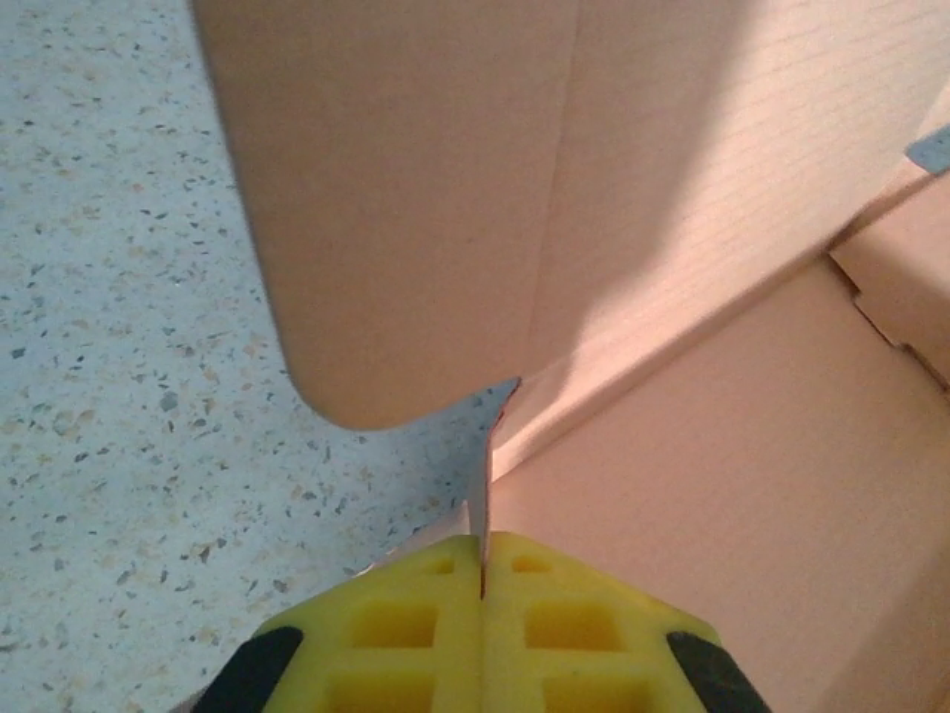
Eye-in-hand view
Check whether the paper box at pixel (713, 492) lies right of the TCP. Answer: Yes.
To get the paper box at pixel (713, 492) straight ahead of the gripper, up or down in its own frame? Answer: Down.
